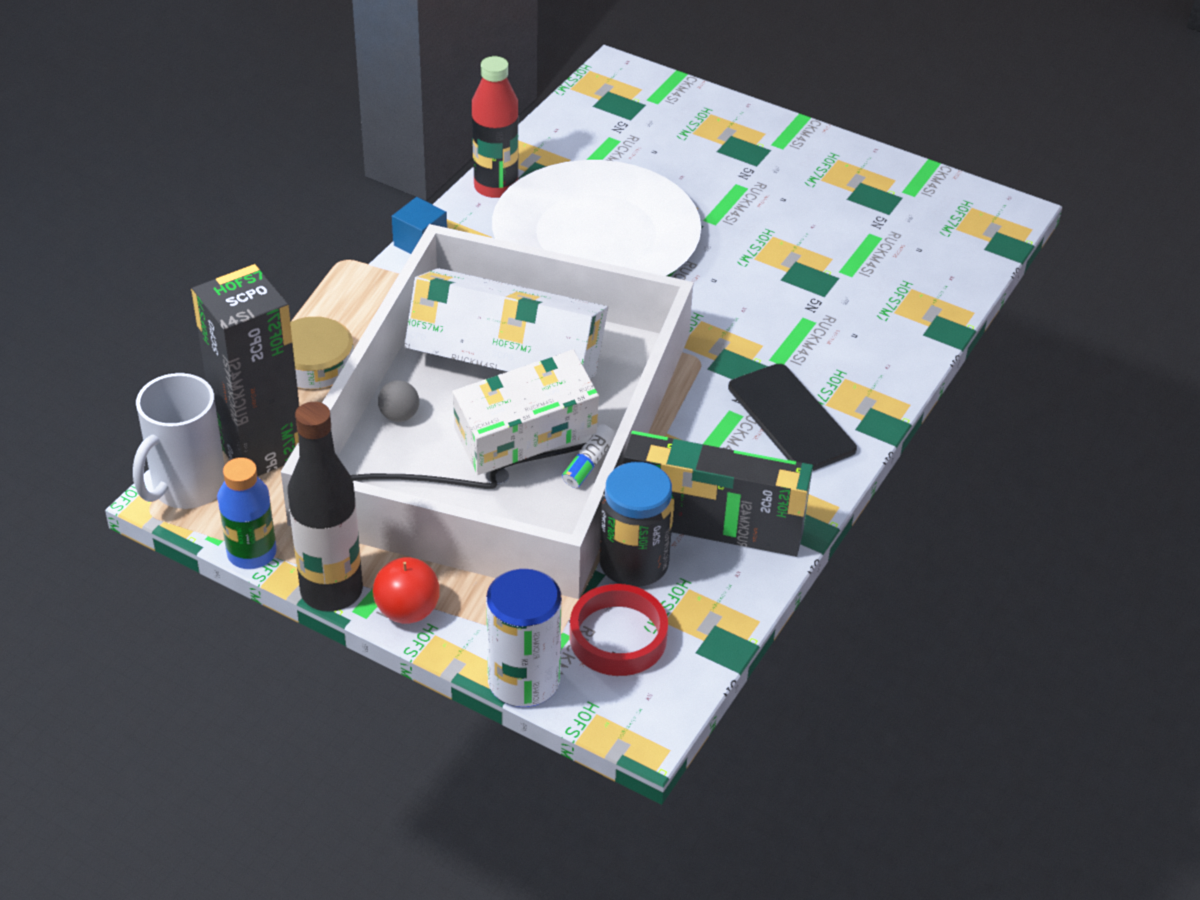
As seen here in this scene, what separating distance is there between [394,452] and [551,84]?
196.5cm

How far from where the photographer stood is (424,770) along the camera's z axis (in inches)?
104.32

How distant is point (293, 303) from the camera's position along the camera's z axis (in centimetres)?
332.5

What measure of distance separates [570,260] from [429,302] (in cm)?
17.0

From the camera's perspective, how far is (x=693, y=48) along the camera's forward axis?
12.825 ft

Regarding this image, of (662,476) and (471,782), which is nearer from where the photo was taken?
(662,476)

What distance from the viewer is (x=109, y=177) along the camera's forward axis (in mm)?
3558

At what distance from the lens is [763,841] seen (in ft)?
8.478

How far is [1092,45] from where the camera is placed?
395.7cm

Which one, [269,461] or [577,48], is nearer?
[269,461]

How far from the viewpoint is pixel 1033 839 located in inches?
102.29

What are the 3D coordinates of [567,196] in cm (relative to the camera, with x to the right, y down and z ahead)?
(-3.8, -29.8, 228.5)

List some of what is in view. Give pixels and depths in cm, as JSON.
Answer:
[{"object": "ball", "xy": [398, 401], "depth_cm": 198.2}]

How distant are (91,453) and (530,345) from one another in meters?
1.286

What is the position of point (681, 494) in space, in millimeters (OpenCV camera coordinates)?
(79, 43, 1876)

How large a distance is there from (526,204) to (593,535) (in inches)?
21.94

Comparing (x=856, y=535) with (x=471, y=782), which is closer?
(x=471, y=782)

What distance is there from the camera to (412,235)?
86.10 inches
